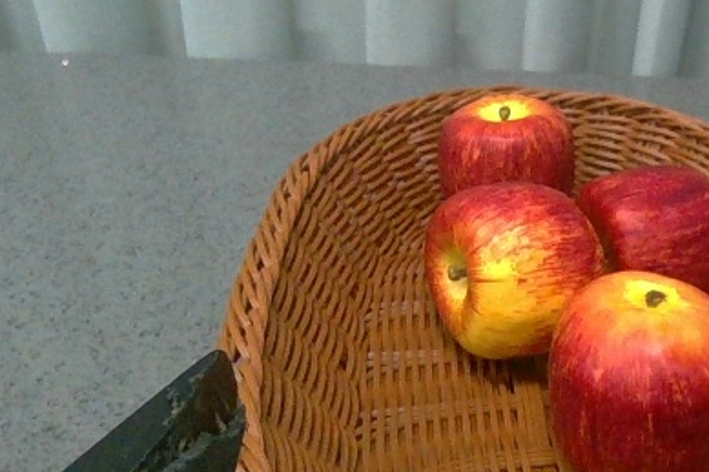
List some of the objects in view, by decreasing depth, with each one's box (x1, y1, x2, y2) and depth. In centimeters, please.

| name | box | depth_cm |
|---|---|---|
| red apple | [437, 93, 574, 197] | 34.4 |
| red apple | [425, 182, 603, 359] | 26.3 |

